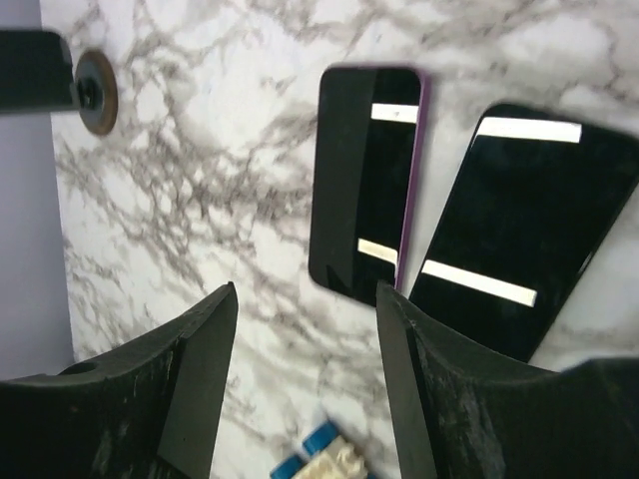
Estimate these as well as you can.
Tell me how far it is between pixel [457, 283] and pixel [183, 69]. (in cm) About 29.1cm, straight-line.
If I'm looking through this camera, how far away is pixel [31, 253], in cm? 61.2cm.
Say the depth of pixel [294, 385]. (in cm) It's roughly 32.7cm from the lens.
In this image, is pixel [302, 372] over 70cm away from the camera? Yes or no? no
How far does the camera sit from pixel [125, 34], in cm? 38.8cm or so.
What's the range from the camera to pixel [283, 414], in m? Around 0.343m.
